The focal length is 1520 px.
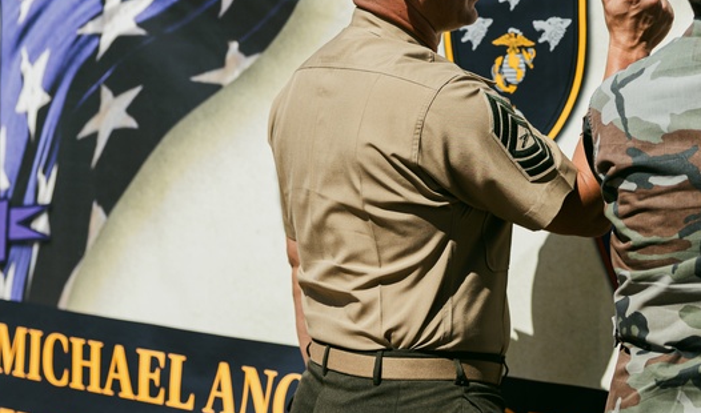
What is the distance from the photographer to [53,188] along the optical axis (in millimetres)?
3654

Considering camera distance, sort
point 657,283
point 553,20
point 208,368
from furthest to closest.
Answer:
point 208,368 → point 553,20 → point 657,283

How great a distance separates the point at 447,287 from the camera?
89.0 inches

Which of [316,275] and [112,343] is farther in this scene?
[112,343]

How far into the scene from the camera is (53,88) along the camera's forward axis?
3.65 m

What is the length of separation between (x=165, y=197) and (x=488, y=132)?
1436mm

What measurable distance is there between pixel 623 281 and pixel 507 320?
0.35m

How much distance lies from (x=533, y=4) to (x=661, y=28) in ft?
1.88

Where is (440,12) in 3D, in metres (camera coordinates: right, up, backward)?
(0.14, 0.29, -2.29)

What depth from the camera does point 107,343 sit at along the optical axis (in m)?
3.55

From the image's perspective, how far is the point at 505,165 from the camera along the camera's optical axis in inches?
84.6

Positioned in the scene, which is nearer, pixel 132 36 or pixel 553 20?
pixel 553 20

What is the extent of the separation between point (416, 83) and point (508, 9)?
0.72m

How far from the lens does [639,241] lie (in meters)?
2.00

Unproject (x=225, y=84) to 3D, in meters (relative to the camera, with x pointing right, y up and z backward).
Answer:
(-0.27, 0.27, -3.34)

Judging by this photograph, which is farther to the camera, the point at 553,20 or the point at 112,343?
the point at 112,343

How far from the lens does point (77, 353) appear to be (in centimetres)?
360

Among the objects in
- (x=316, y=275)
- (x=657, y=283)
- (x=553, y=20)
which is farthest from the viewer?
(x=553, y=20)

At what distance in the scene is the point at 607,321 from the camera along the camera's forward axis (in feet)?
9.02

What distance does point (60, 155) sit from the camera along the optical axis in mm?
3640

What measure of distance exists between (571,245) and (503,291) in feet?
1.56

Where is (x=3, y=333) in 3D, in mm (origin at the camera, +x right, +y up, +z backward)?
(-836, -307, -3748)

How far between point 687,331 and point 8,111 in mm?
2223
